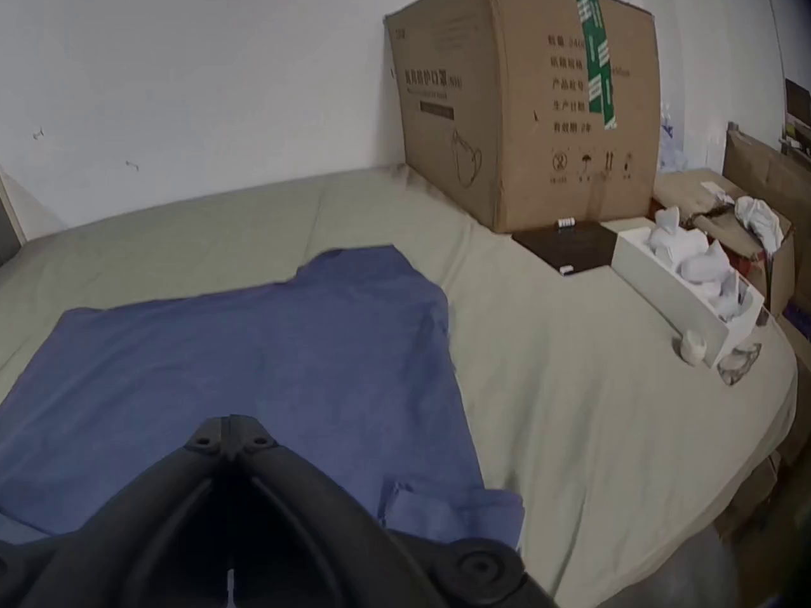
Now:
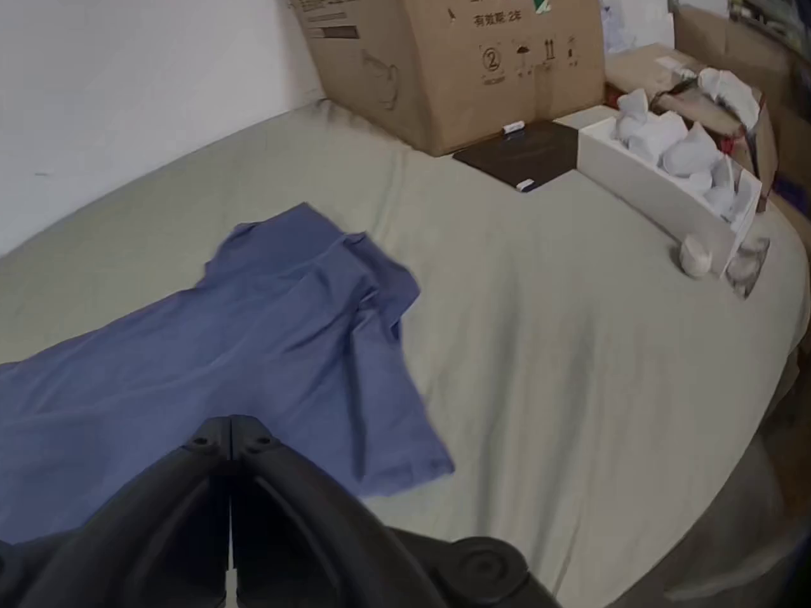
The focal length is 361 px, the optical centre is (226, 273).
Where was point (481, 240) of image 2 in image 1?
[524, 306]
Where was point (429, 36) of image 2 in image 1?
[514, 131]
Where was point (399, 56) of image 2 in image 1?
[486, 142]
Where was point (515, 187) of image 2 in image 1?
[557, 270]
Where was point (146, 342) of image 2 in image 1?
[229, 328]
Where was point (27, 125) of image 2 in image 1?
[131, 115]
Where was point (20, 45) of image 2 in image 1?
[144, 40]
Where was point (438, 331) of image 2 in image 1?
[483, 365]
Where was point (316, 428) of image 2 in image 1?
[381, 418]
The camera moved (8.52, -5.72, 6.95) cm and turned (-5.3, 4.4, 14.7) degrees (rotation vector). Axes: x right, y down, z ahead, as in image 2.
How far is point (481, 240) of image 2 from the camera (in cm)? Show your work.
In image 1: (524, 306)
Lens distortion: too large to triangulate
Depth by eye ≈ 35.8 cm
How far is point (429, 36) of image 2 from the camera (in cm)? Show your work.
In image 1: (514, 131)
Lens distortion: too large to triangulate
Depth by eye ≈ 43.2 cm
